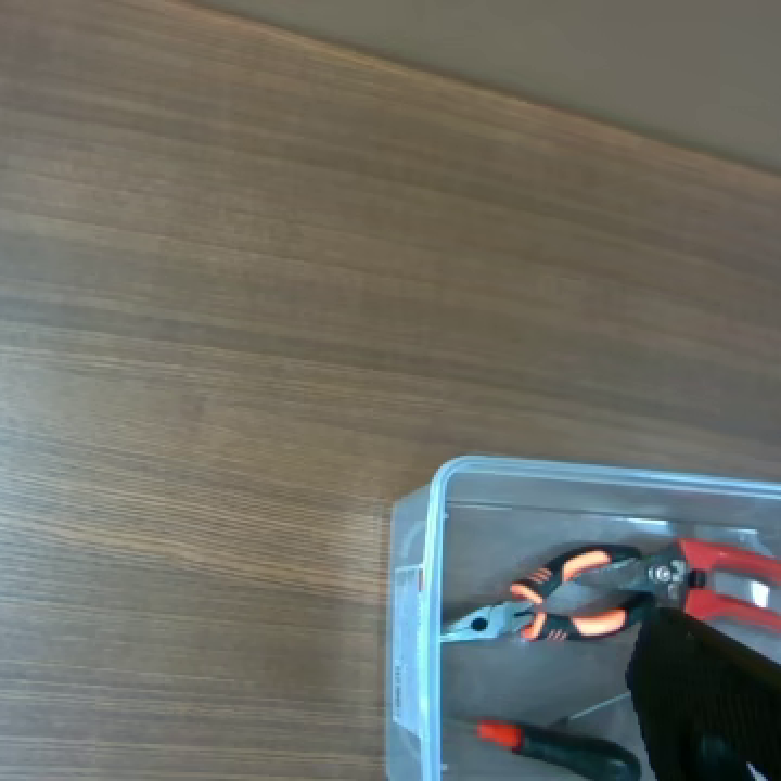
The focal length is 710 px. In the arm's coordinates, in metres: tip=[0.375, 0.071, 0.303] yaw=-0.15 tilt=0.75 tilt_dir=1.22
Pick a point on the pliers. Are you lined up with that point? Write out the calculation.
Pliers: at (662, 575)
Where the gripper would land if it went straight down: (199, 600)
Error right in the picture ≈ 0.283 m
Error up in the picture ≈ 0.015 m
Picture right, in the arm's axes = (cos(yaw), sin(yaw)) = (cos(-0.15), sin(-0.15)) = (0.989, -0.149)
Picture up, in the arm's axes = (-sin(yaw), cos(yaw)) = (0.149, 0.989)
Move = error right × picture right + error up × picture up = 0.283 × (0.989, -0.149) + 0.015 × (0.149, 0.989) = (0.282, -0.027) m
Goal = tip + move = (0.375, 0.071) + (0.282, -0.027) = (0.657, 0.044) m
Length of the move = √(0.282² + (-0.027)²) = 0.283 m
Lined up (within 0.02 m)? 0.283 ≥ 0.02, so no
